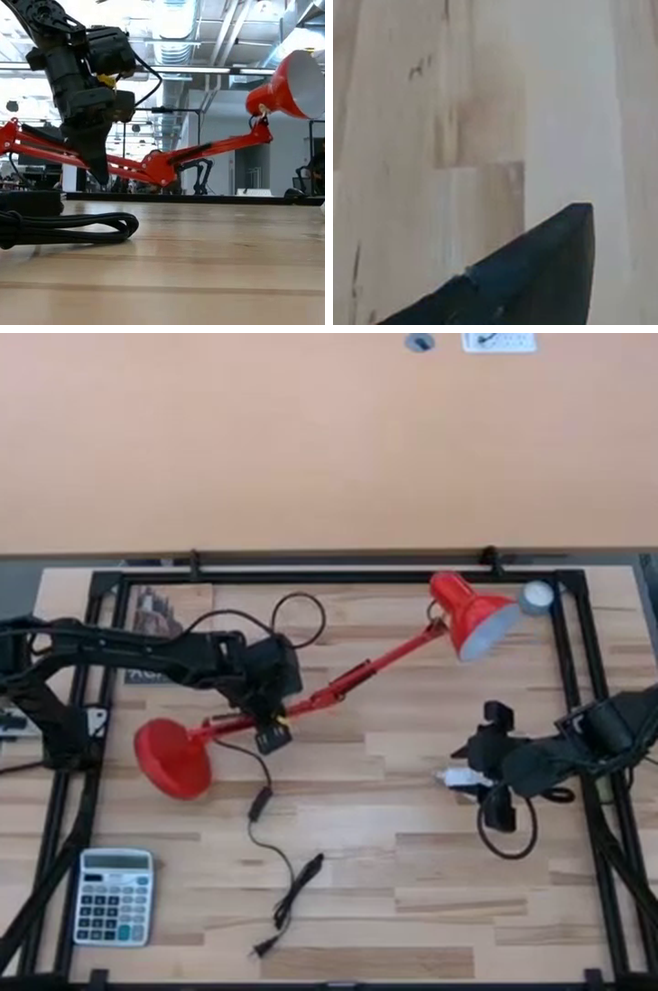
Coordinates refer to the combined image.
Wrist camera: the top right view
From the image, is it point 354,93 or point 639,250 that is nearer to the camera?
point 639,250

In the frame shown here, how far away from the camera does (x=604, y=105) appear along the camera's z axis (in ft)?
0.911

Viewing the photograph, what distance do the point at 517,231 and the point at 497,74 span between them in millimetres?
83

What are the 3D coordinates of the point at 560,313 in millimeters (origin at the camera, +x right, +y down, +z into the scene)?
(10, 22, 84)

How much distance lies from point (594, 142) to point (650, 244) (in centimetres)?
5.7

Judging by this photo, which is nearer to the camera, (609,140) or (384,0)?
(609,140)

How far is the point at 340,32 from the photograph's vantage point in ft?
1.092

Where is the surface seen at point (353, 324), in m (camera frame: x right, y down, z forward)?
(-0.058, 0.069, 0.272)

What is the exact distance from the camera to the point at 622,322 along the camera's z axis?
0.785ft

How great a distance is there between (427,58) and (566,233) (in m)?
0.236

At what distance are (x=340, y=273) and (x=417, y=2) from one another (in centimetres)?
14.6

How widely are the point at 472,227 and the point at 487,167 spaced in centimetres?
3.0

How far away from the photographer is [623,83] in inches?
10.99

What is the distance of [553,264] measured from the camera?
3.19 inches

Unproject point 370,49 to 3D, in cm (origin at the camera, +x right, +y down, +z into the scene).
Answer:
(-6.2, -5.9, 32.5)

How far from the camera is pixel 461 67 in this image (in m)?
0.307

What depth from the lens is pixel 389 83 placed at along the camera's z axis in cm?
31.4

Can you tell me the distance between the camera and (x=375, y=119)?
30.8cm

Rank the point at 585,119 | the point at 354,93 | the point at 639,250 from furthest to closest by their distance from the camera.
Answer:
the point at 354,93
the point at 585,119
the point at 639,250

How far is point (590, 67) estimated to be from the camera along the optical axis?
0.287 m

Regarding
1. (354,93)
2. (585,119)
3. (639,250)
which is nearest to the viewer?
(639,250)

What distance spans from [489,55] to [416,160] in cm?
6.5

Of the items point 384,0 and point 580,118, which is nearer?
point 580,118
